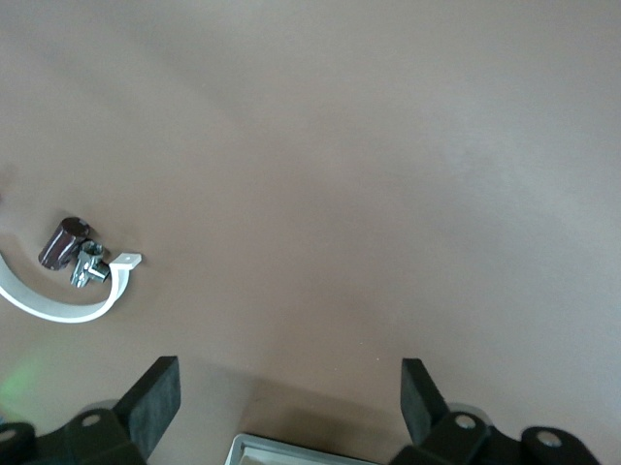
The depth of the spot at (580, 232) is 407 millimetres.
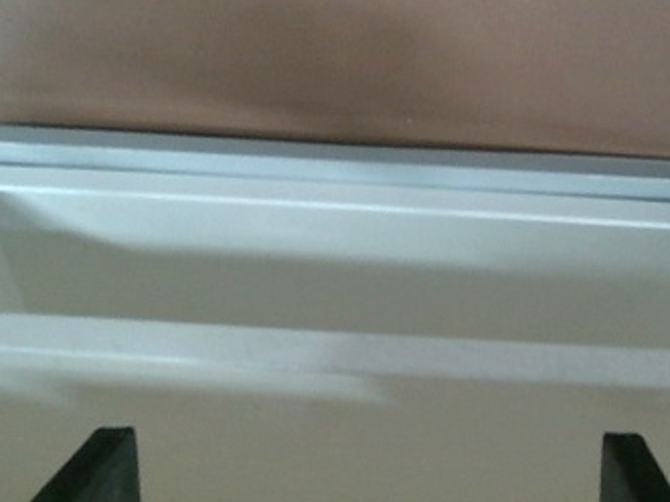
The depth of the spot at (7, 185) is 263 millimetres.
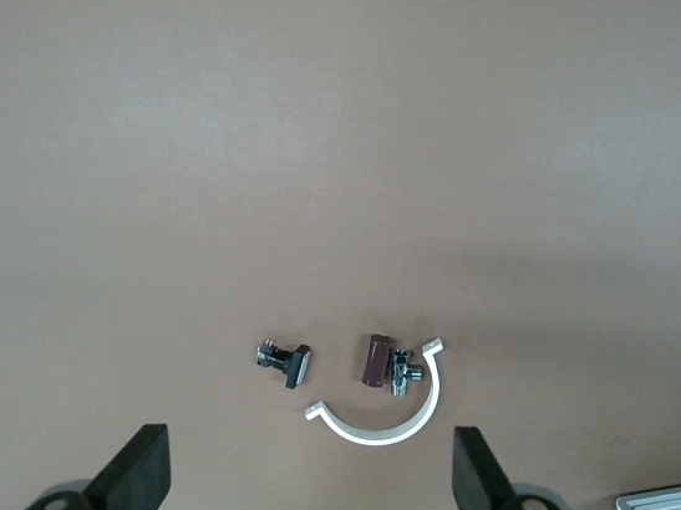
The depth of the spot at (222, 275) is 614 millimetres.
